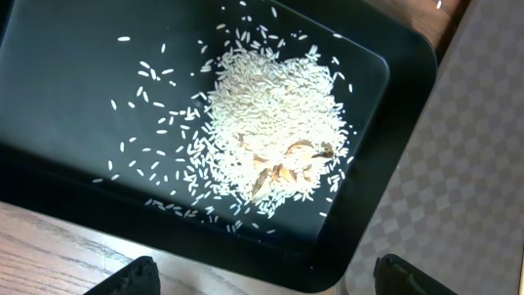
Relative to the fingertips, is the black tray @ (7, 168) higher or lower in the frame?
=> higher
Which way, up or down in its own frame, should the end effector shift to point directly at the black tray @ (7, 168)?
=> down
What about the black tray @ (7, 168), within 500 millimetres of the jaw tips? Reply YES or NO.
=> YES
